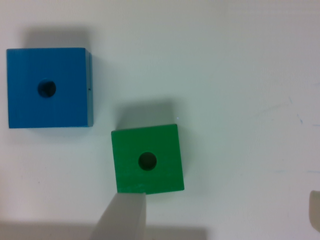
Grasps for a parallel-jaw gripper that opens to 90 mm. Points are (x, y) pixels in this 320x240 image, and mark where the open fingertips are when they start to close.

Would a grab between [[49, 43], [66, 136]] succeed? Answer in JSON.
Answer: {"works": true}

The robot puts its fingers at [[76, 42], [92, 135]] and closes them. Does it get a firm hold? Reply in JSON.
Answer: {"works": true}

